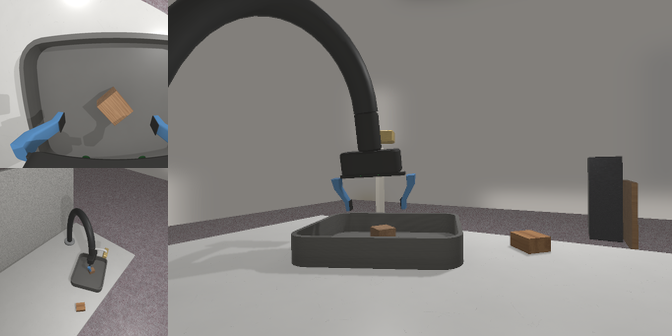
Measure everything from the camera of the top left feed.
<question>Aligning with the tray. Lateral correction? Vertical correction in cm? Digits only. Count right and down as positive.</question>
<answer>-0.8, -4.6</answer>
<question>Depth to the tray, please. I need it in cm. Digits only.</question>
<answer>19.0</answer>
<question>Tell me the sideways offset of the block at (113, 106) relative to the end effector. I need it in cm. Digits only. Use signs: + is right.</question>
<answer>0.8</answer>
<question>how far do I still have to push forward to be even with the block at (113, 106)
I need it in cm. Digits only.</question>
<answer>3.4</answer>
